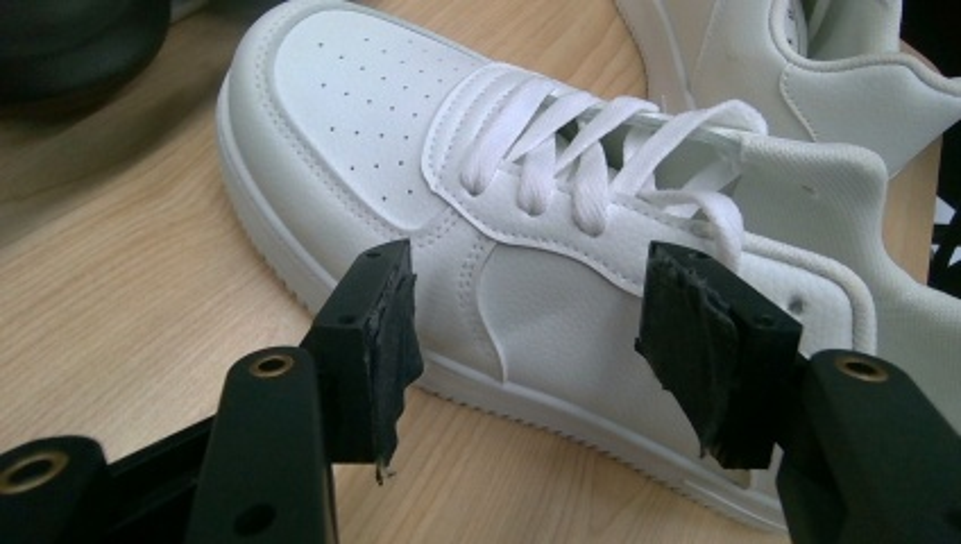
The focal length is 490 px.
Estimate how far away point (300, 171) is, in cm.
14.0
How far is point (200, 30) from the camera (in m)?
0.204
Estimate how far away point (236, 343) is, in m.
0.159
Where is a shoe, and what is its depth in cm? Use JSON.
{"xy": [395, 139], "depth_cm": 14.0}
